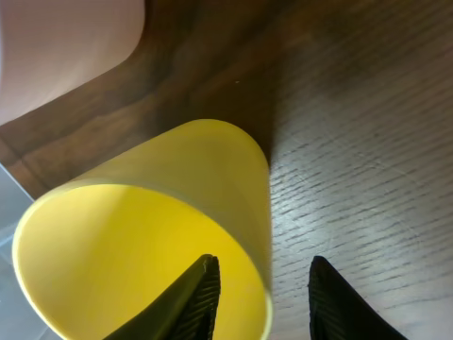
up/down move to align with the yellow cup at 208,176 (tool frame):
up: 32 millimetres
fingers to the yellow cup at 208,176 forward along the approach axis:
9 millimetres
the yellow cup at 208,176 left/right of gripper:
left
